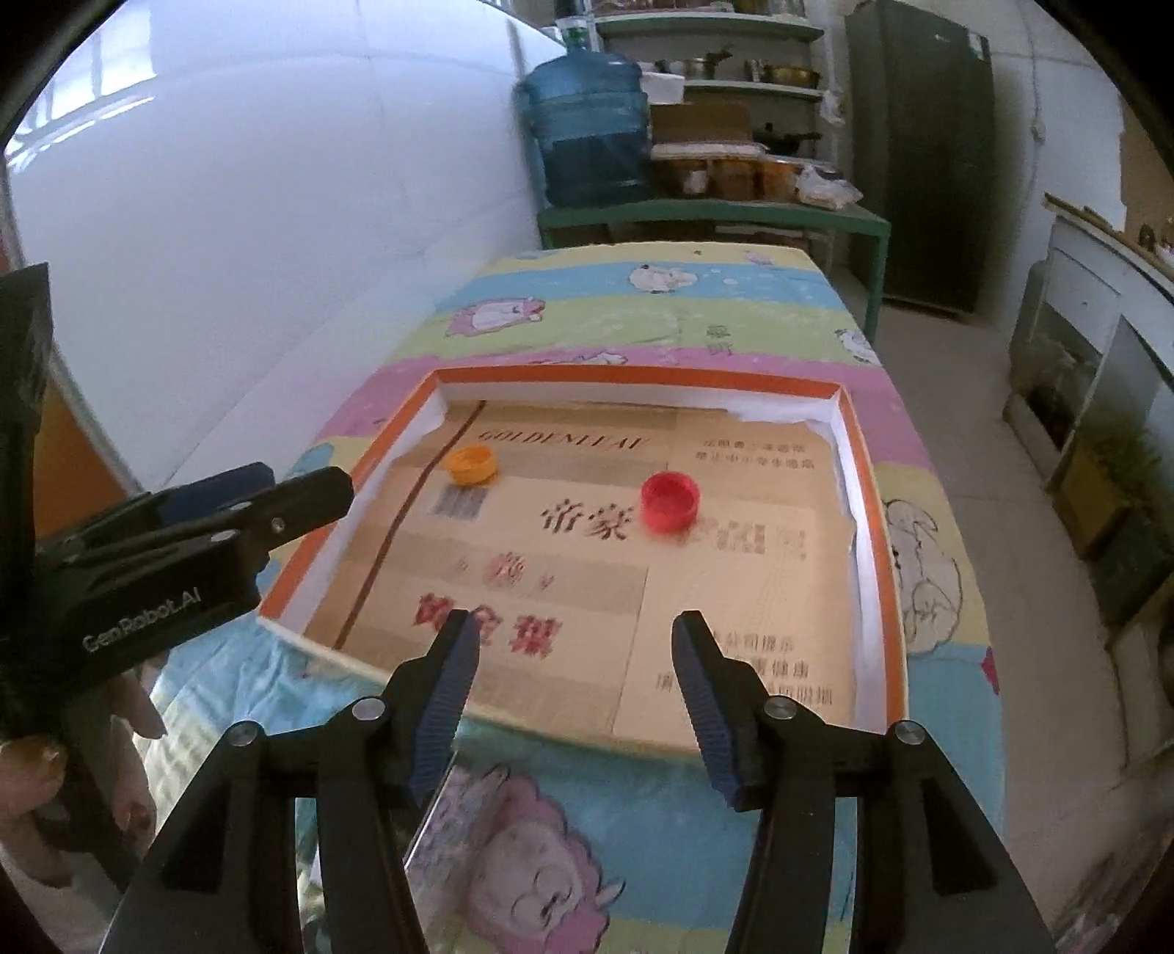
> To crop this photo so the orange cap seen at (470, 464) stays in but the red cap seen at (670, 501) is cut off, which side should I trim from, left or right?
right
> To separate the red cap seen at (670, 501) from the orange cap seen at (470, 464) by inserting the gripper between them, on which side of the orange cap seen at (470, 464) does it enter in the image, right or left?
right
